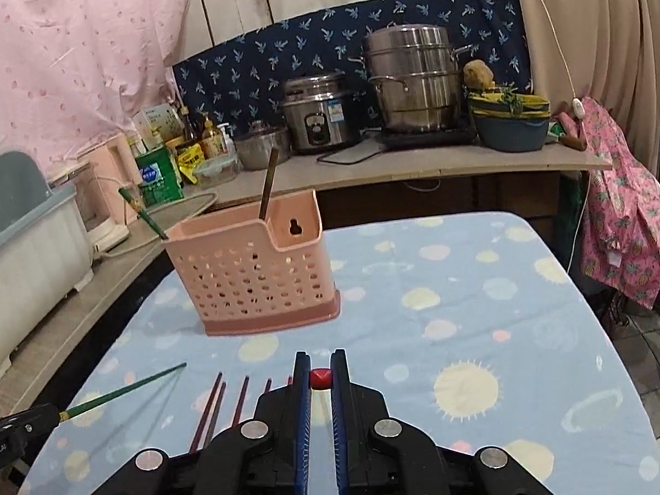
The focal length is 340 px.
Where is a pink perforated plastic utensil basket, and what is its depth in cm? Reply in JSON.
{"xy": [250, 275], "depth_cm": 38.2}
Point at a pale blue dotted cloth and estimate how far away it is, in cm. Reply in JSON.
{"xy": [461, 317], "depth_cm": 35.6}
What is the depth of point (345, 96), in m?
0.981
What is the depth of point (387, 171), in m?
0.765
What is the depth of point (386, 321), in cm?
38.4
